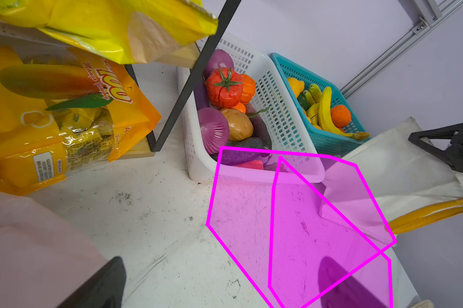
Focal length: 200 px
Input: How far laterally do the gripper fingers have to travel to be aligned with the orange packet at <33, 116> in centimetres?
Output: Around 18.7 cm to the left.
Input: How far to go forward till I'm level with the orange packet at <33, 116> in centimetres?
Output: 13.8 cm.
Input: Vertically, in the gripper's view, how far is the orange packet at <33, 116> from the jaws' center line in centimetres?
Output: 2.8 cm up in the wrist view.
